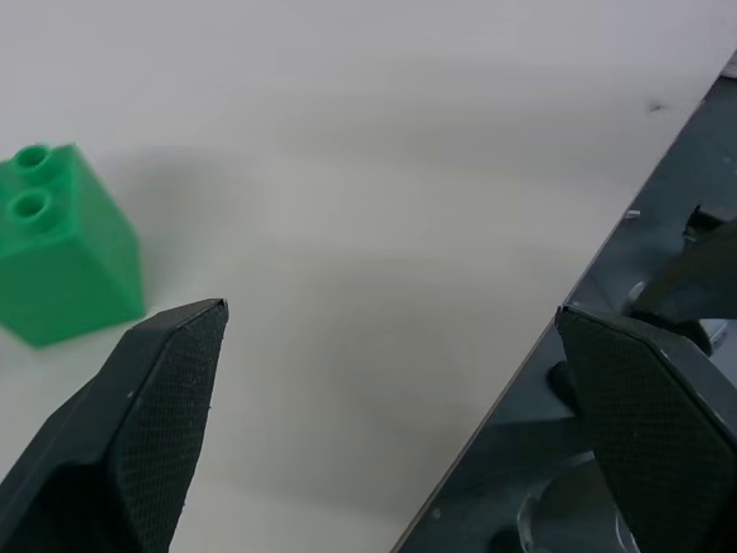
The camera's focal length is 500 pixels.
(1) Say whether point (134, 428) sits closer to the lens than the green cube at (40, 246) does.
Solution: Yes.
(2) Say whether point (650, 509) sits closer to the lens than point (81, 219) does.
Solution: Yes.
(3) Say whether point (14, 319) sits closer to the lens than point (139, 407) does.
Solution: No.
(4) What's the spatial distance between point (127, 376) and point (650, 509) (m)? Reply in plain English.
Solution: Somewhere around 0.076 m.
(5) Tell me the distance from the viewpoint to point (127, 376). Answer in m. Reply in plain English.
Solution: About 0.065 m from the camera.
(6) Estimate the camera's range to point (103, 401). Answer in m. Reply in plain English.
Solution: The depth is 0.061 m.
